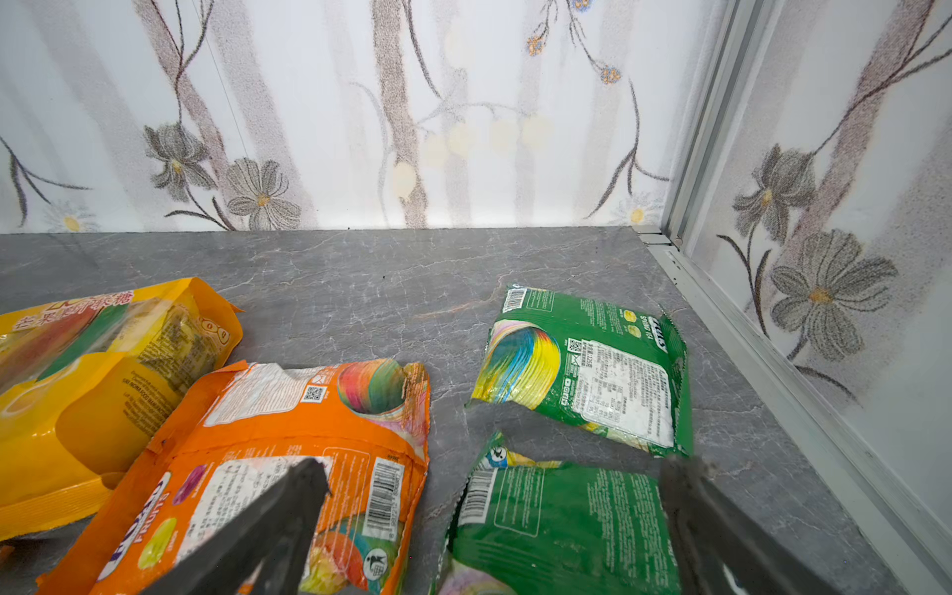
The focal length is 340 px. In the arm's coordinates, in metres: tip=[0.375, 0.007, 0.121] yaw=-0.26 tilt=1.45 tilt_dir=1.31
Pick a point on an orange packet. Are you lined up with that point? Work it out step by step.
Orange packet: pixel (259, 416)
Spot straight below the gripper: (490, 590)
Error right in the picture ≈ -0.132 m
Error up in the picture ≈ 0.073 m
Picture right, in the arm's axes = (cos(yaw), sin(yaw)) = (cos(-0.26), sin(-0.26)) = (0.966, -0.257)
Picture up, in the arm's axes = (-sin(yaw), cos(yaw)) = (0.257, 0.966)
Move = error right · picture right + error up · picture up = -0.132 · (0.966, -0.257) + 0.073 · (0.257, 0.966) = (-0.109, 0.104) m
Target = tip + move = (0.375, 0.007) + (-0.109, 0.104) = (0.266, 0.111) m
Distance to move = √((-0.109)² + 0.104²) = 0.151 m
Lined up (within 0.02 m)? 0.151 ≥ 0.02, so no
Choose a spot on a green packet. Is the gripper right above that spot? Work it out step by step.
Green packet: pixel (586, 360)
Spot straight below the gripper: (490, 590)
Error right in the picture ≈ 0.069 m
Error up in the picture ≈ 0.116 m
Picture right, in the arm's axes = (cos(yaw), sin(yaw)) = (cos(-0.26), sin(-0.26)) = (0.966, -0.257)
Picture up, in the arm's axes = (-sin(yaw), cos(yaw)) = (0.257, 0.966)
Move = error right · picture right + error up · picture up = 0.069 · (0.966, -0.257) + 0.116 · (0.257, 0.966) = (0.096, 0.094) m
Target = tip + move = (0.375, 0.007) + (0.096, 0.094) = (0.471, 0.101) m
Distance to move = √(0.096² + 0.094²) = 0.134 m
Lined up (within 0.02 m)? 0.134 ≥ 0.02, so no
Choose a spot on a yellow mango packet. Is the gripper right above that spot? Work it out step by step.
Yellow mango packet: pixel (104, 360)
Spot straight below the gripper: (490, 590)
Error right in the picture ≈ -0.211 m
Error up in the picture ≈ 0.084 m
Picture right, in the arm's axes = (cos(yaw), sin(yaw)) = (cos(-0.26), sin(-0.26)) = (0.966, -0.257)
Picture up, in the arm's axes = (-sin(yaw), cos(yaw)) = (0.257, 0.966)
Move = error right · picture right + error up · picture up = -0.211 · (0.966, -0.257) + 0.084 · (0.257, 0.966) = (-0.182, 0.135) m
Target = tip + move = (0.375, 0.007) + (-0.182, 0.135) = (0.193, 0.142) m
Distance to move = √((-0.182)² + 0.135²) = 0.227 m
Lined up (within 0.02 m)? 0.227 ≥ 0.02, so no
